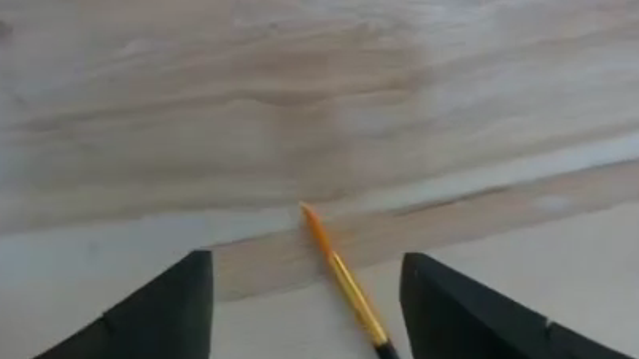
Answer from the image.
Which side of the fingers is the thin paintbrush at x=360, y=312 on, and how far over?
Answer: 1.6 centimetres to the right.
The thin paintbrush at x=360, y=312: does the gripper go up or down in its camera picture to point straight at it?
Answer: Down.
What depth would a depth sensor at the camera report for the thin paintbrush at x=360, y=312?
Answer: 13.6 centimetres.
